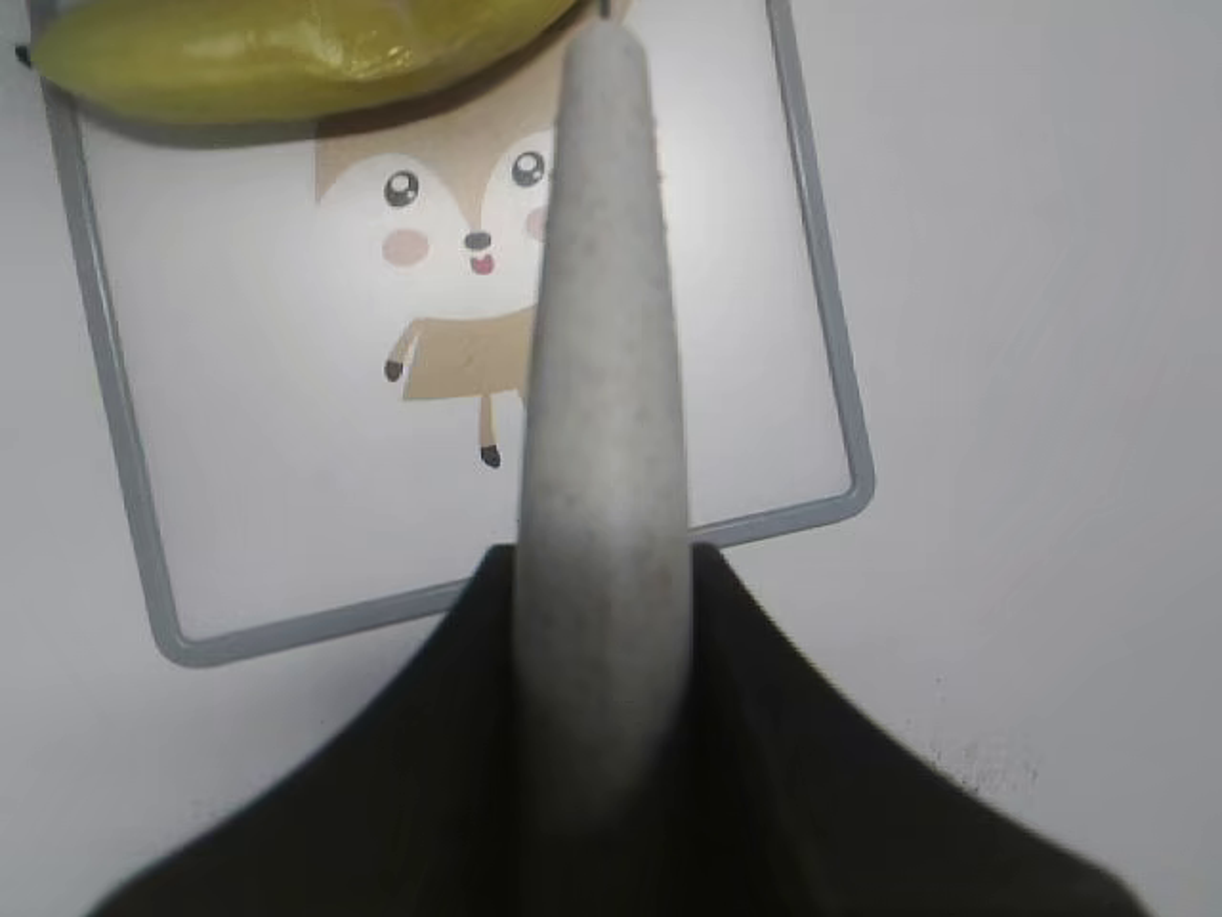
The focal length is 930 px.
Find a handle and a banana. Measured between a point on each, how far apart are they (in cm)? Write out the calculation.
Handle: pixel (600, 344), depth ≈ 9.5 cm
Banana: pixel (287, 50), depth ≈ 25.0 cm
Offset across the image ≈ 12.5 cm
Depth offset = 25.0 - 9.5 = 15.5 cm
Distance = sqrt(offset across the image^2 + depth offset^2) = sqrt(12.5^2 + 15.5^2) = 19.9 cm
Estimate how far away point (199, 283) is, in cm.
27.8
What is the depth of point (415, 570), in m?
0.284
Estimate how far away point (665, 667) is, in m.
0.090
